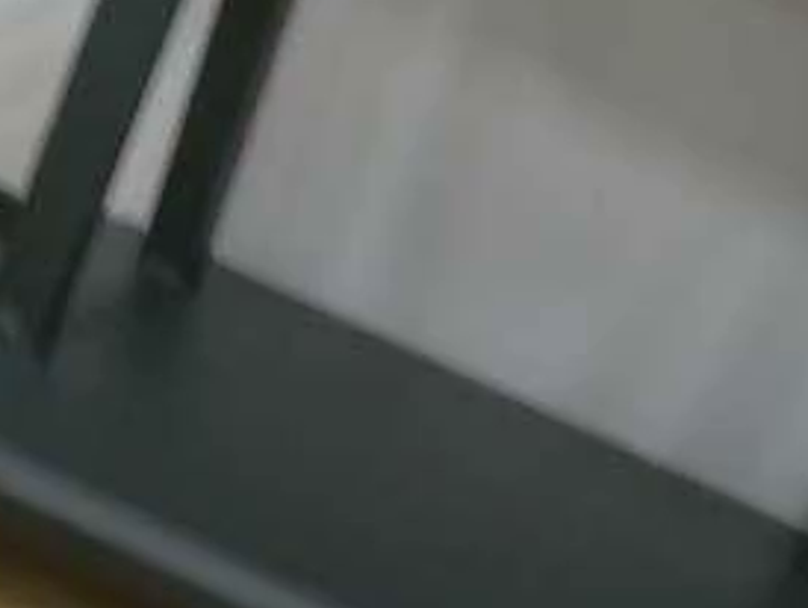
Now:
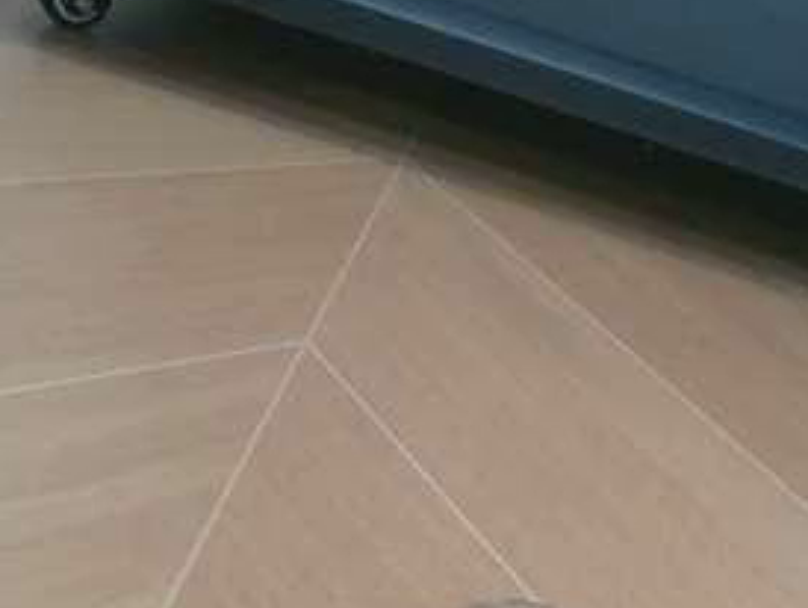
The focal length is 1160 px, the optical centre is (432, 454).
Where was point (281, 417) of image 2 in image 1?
out of view
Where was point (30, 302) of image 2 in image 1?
out of view
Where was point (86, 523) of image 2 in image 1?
out of view
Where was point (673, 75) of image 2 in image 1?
out of view
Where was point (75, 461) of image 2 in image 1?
out of view
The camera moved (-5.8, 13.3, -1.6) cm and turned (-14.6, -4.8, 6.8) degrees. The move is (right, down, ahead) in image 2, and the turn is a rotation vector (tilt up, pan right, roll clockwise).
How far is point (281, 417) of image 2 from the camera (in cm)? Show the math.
In image 1: out of view, so can't triangulate
Depth by eye ~ 40.6 cm
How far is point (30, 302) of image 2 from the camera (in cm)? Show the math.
In image 1: out of view, so can't triangulate
Depth by eye ~ 42.3 cm
